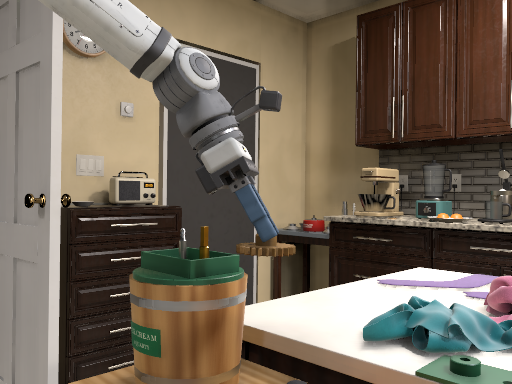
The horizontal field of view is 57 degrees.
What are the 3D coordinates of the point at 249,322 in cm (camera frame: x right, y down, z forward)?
(-1.2, 24.1, 87.4)

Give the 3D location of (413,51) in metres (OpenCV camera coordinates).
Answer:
(0.989, -0.882, 2.967)

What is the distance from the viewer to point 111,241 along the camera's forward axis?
235.1 centimetres

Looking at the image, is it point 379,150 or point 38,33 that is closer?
point 38,33

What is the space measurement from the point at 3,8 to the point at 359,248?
2249mm

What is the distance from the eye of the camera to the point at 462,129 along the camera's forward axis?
274.2 cm

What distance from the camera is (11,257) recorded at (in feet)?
6.470

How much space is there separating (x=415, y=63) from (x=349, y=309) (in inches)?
93.27

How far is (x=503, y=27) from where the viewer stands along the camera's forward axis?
8.508 ft

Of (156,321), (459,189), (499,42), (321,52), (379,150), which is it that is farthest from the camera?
(321,52)

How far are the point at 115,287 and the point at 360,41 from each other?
2246 mm

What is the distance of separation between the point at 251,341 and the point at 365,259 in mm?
2128

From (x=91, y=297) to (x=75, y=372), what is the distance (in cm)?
34.9

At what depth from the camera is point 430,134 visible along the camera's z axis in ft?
9.439

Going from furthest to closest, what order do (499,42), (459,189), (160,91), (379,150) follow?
1. (379,150)
2. (459,189)
3. (499,42)
4. (160,91)

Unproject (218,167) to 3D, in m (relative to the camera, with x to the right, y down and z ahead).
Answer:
(-0.045, -0.029, 0.568)

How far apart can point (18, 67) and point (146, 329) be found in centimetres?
167.0

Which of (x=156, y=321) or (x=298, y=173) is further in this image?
(x=298, y=173)

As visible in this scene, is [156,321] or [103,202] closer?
[156,321]

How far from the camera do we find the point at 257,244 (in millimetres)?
608

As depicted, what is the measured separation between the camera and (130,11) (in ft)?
1.864

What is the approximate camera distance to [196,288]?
652 mm

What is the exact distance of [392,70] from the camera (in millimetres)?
3072
